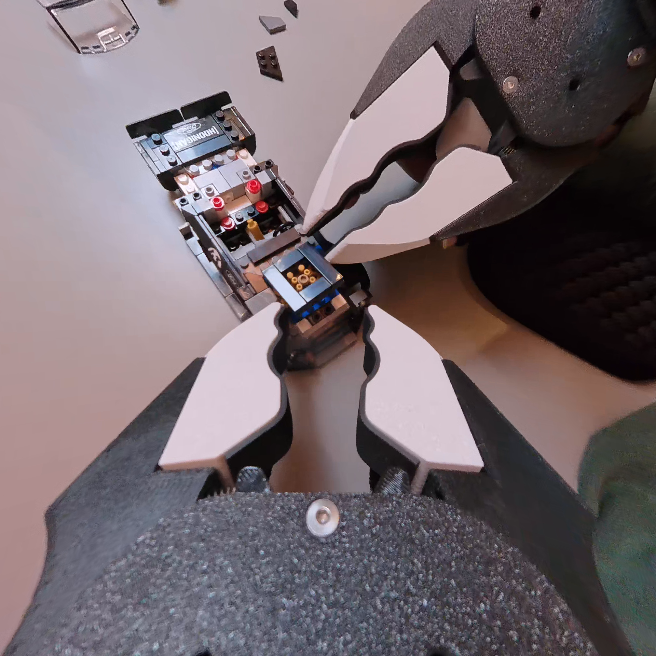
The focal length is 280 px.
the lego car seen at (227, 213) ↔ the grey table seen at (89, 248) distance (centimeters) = 8.4
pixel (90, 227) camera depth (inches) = 6.6
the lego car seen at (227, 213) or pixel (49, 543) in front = pixel (49, 543)
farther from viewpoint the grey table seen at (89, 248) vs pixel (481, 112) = grey table seen at (89, 248)
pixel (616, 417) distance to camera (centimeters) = 20.4
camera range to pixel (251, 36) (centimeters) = 22.2
